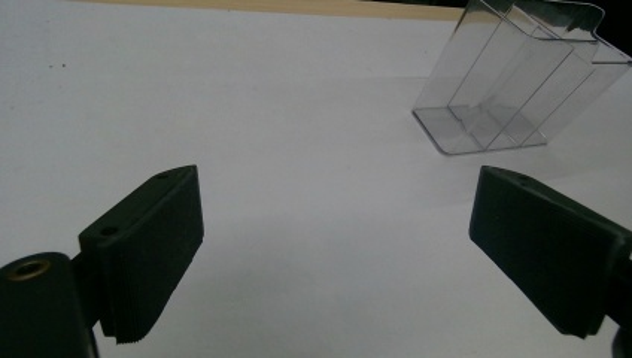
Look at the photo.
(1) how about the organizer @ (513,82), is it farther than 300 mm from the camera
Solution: no
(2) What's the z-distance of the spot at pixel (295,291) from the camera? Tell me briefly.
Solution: Roughly 167 mm from the viewpoint.
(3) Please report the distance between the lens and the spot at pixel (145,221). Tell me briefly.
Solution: 68 mm, roughly.
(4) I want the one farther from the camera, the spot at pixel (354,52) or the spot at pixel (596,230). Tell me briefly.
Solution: The spot at pixel (354,52) sits farther back.
